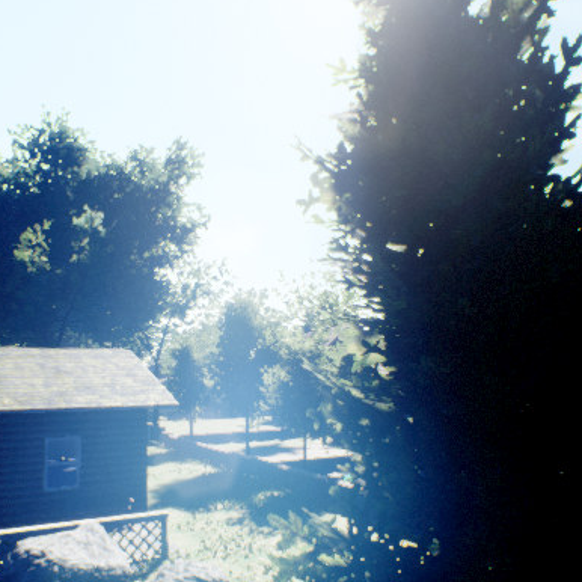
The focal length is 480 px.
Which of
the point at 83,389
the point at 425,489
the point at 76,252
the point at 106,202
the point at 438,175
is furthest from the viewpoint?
the point at 106,202

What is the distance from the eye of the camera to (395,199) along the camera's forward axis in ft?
20.4

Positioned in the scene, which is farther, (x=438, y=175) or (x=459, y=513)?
(x=438, y=175)

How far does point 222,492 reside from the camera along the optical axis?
17023mm

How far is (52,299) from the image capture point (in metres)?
43.3

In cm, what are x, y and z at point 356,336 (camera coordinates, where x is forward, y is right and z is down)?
(661, 85, 65)

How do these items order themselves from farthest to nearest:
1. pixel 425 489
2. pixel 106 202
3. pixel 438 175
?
1. pixel 106 202
2. pixel 438 175
3. pixel 425 489

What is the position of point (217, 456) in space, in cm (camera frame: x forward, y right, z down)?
(2435, -388, 874)

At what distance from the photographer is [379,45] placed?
6987 mm

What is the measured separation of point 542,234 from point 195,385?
28.9 metres

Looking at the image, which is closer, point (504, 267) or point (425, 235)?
point (504, 267)

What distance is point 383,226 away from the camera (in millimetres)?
6690

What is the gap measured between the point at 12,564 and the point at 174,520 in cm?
726

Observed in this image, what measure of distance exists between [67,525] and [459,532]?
8.14 metres

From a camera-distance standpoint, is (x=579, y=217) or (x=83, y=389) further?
(x=83, y=389)

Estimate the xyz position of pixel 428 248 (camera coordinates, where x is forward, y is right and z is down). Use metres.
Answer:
(6.36, 1.68, -0.49)

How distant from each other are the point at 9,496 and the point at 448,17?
14852 millimetres

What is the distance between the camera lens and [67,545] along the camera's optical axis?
24.2ft

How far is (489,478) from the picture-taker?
431 cm

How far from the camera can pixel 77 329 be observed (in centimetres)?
5143

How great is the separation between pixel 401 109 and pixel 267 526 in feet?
36.5

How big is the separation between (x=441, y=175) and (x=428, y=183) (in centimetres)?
18

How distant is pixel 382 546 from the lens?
4.36m
